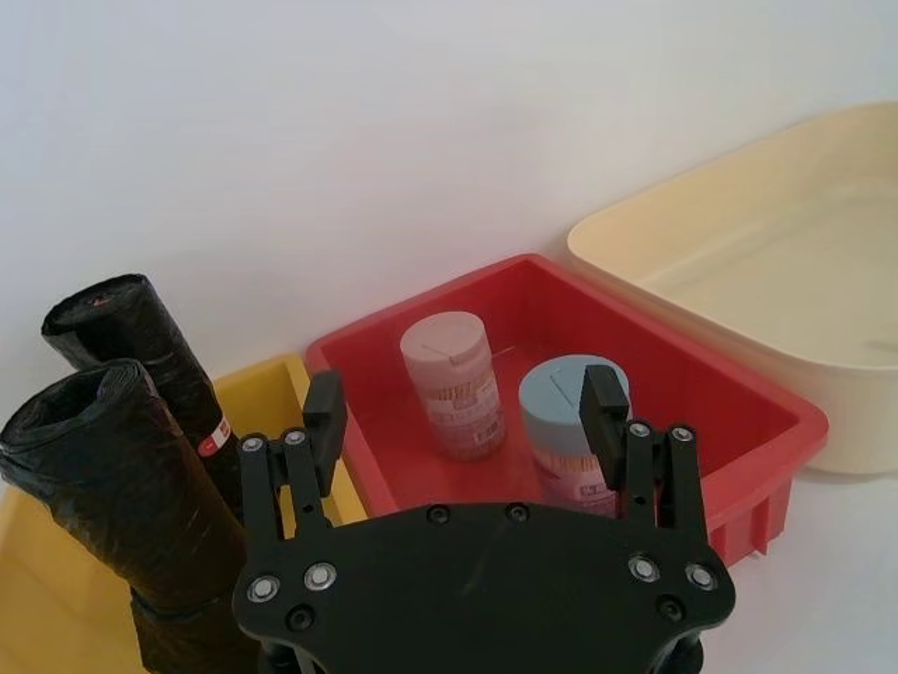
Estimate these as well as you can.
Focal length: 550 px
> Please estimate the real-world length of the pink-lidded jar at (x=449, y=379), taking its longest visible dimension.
~9.1 centimetres.
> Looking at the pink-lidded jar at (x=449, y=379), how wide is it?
~4.7 centimetres.
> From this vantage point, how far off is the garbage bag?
~18.6 centimetres.
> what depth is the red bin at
~25.3 centimetres.
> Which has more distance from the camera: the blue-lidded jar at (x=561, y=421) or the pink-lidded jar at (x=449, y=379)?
The pink-lidded jar.
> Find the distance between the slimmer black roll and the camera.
~25.8 centimetres.
